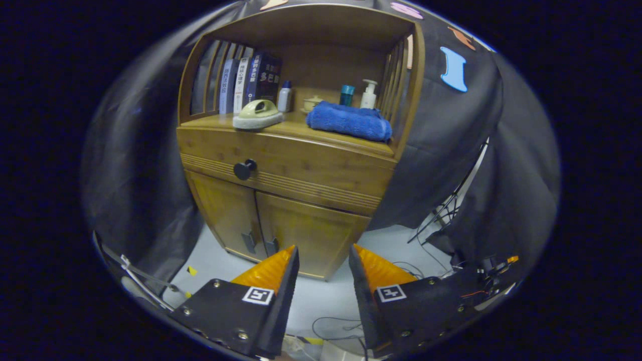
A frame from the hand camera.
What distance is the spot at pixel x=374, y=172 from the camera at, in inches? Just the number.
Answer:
11.4
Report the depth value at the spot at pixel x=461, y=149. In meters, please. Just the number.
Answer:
0.586
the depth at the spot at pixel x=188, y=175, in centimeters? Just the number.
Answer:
36.4
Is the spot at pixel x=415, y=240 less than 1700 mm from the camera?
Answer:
yes
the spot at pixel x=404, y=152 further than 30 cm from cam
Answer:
yes
